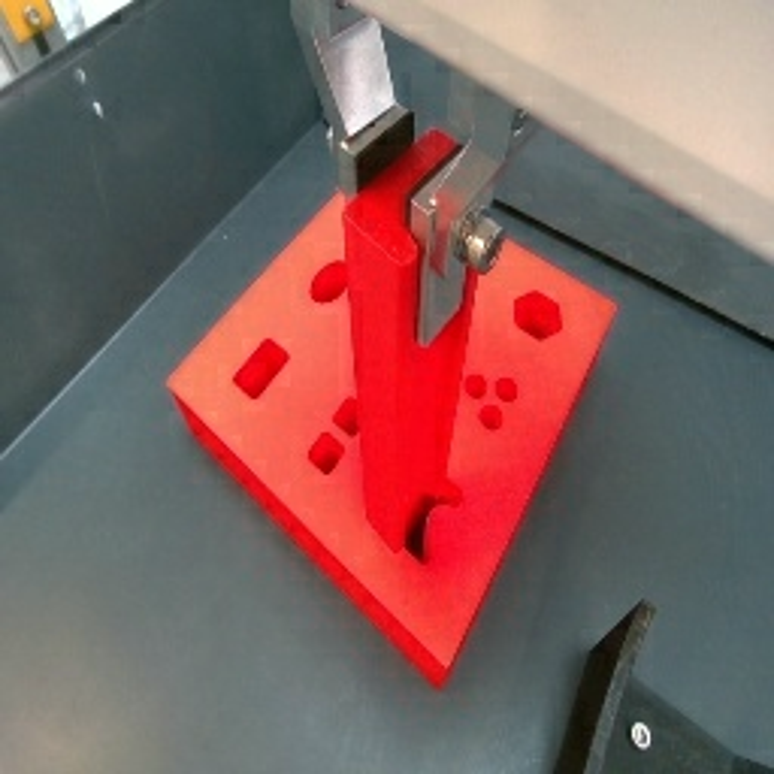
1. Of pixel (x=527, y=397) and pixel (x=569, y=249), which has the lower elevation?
pixel (x=569, y=249)
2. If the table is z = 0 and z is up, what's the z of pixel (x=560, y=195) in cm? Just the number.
2.7
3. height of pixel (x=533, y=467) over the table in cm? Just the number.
4.9
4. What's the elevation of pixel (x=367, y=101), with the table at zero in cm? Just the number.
23.2
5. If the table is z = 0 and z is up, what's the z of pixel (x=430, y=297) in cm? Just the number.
20.4
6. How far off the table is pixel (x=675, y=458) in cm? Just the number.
0.0
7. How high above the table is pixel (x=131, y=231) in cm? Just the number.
4.3
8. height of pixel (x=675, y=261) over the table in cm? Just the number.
2.1
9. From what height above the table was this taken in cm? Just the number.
30.1
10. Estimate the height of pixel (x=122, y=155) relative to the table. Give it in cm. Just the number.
8.3
